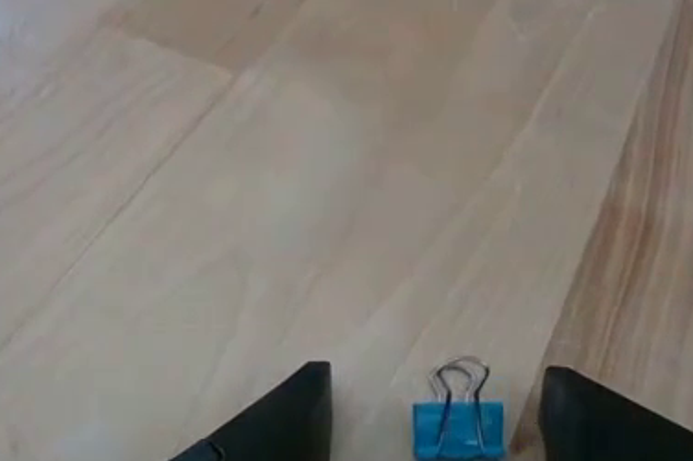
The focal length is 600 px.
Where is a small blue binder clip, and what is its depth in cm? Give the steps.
Pixel: (456, 425)
Edges: (456, 358), (459, 460)
Apparent span = √((459 − 456)² + (460 − 358)²) = 102 px
Real span ≈ 1.9 cm
Depth = focal length × real span ÷ apparent span = 600 × 1.9 ÷ 102 = 11.2 cm
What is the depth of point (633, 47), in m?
0.15
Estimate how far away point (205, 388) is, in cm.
10.9
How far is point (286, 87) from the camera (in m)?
0.14
